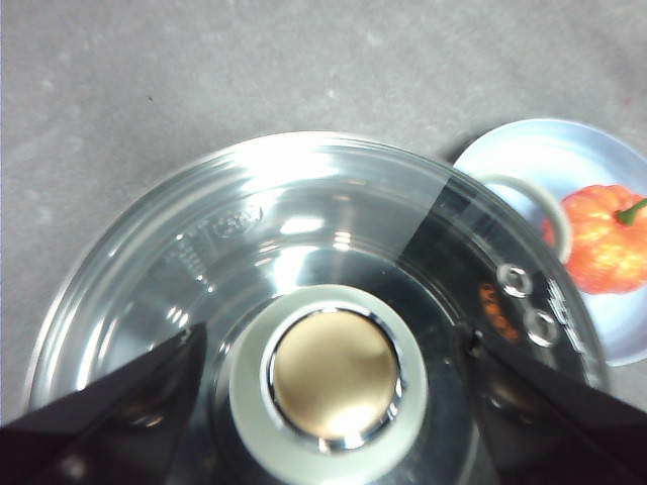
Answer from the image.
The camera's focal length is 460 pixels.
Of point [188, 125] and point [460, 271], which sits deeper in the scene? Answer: point [188, 125]
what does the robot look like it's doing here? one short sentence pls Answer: It seems to be gripping or reaching for the knob of a glass pot lid, to lift it or put it down.
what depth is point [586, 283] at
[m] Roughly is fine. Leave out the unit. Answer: 0.32
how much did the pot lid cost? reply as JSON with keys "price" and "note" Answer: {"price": null, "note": "can't tell the price from a photo"}
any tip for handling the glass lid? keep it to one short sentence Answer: Hold it firmly by the knob and set it down gently so the glass doesn't chip.
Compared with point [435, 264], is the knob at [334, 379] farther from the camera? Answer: No.
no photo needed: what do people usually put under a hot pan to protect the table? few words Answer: A trivet or heat-proof mat
